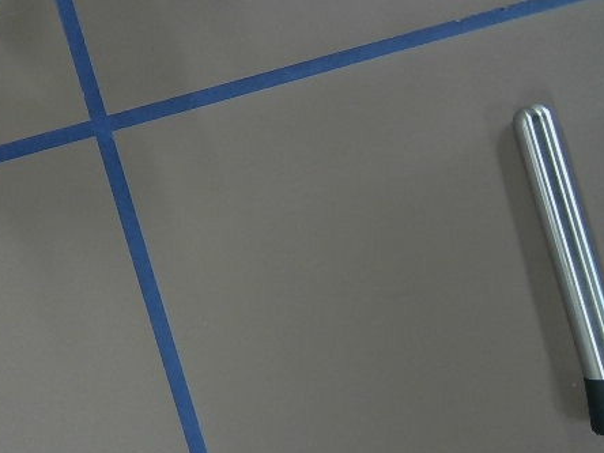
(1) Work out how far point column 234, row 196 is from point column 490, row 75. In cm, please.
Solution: It's about 18.3 cm.
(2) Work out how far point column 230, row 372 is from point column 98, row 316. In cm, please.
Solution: It's about 8.6 cm.
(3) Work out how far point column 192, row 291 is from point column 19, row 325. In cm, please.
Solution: It's about 10.3 cm.
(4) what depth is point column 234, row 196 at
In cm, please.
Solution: Estimated at 38.9 cm.
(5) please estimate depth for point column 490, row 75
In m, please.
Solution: Around 0.409 m.
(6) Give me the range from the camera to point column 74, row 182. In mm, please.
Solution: About 377 mm from the camera.
